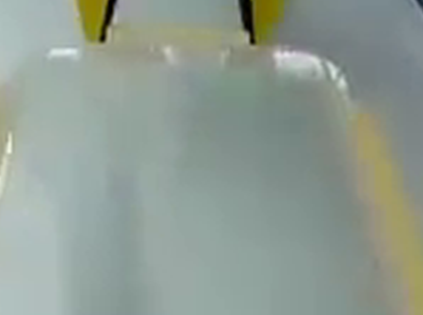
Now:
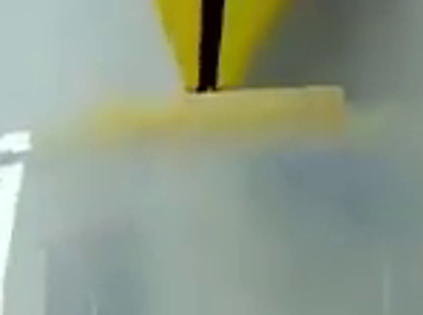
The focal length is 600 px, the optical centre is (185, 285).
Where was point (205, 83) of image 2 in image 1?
moved
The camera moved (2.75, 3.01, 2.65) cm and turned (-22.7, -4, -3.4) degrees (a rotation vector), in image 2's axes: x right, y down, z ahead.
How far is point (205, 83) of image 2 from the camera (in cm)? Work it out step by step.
Same point in image 1: it moved, so can't triangulate
Depth: about 14.7 cm
